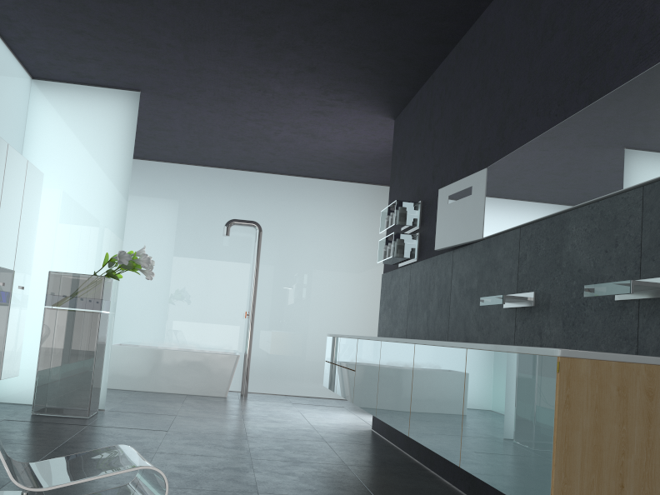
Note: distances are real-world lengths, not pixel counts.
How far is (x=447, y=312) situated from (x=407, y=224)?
148 cm

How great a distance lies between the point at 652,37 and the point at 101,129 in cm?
672

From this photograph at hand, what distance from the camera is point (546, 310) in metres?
4.29

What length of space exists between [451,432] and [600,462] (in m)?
1.10

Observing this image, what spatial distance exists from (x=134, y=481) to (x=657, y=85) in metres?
3.41

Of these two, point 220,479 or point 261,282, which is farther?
point 261,282

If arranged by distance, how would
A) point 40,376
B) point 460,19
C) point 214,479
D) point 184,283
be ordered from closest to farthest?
point 214,479, point 460,19, point 40,376, point 184,283

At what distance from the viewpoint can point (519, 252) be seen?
477 cm

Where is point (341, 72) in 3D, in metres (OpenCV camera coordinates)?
(0.12, -1.82, 7.69)

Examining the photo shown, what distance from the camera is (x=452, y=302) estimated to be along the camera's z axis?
6.07 meters

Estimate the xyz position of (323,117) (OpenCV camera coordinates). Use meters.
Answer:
(-0.08, -1.64, 9.36)

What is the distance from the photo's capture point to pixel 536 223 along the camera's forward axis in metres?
4.56

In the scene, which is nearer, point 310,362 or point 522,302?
point 522,302

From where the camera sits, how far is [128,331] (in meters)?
12.2

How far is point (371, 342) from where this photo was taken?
556cm

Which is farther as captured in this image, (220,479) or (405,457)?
(405,457)

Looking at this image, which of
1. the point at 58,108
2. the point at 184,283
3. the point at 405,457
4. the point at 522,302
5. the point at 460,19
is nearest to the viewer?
the point at 522,302

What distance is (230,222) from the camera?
11885 millimetres

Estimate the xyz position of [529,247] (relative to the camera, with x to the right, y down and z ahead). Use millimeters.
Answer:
(1239, 3, 4622)

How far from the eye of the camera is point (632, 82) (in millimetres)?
3555

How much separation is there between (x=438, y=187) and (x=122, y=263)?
328 centimetres

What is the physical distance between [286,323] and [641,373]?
1029 centimetres

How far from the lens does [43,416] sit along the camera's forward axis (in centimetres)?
749
